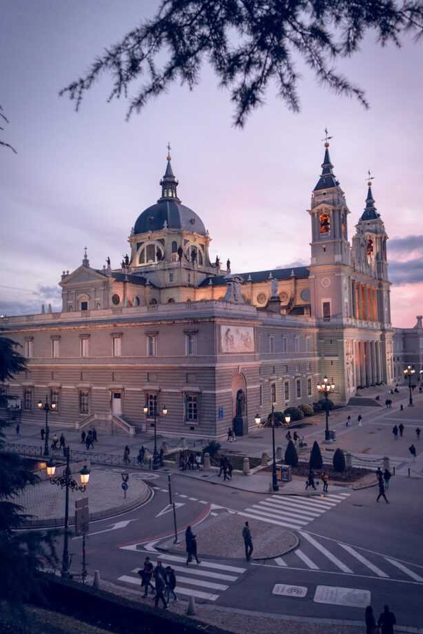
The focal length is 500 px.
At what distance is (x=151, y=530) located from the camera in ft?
70.7

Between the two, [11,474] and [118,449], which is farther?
[118,449]

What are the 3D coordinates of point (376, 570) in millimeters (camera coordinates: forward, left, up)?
(16857, -5601, -8599)

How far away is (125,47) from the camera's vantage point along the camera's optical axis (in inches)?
225

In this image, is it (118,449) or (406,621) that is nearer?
(406,621)

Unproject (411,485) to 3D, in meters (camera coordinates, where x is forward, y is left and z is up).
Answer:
(27.93, -11.25, -9.48)

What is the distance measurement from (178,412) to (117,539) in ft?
76.9

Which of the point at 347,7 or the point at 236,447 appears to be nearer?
the point at 347,7

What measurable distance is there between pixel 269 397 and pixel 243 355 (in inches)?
337

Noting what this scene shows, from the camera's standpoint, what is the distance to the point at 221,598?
1522cm

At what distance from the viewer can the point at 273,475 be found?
27616 millimetres

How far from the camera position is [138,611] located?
428 inches

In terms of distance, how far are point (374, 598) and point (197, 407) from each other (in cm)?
2879

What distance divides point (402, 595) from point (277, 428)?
35141 millimetres

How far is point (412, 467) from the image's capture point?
3220 cm

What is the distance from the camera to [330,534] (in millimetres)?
20532

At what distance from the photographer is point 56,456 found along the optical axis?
36366 millimetres

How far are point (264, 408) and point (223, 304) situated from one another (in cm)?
1356

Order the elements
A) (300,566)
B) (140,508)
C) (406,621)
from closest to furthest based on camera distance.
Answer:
(406,621), (300,566), (140,508)

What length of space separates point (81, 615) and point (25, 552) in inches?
224

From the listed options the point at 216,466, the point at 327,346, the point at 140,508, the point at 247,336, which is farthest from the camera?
the point at 327,346

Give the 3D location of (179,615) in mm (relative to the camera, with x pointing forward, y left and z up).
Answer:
(10976, 710, -6571)

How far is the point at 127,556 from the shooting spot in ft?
61.1
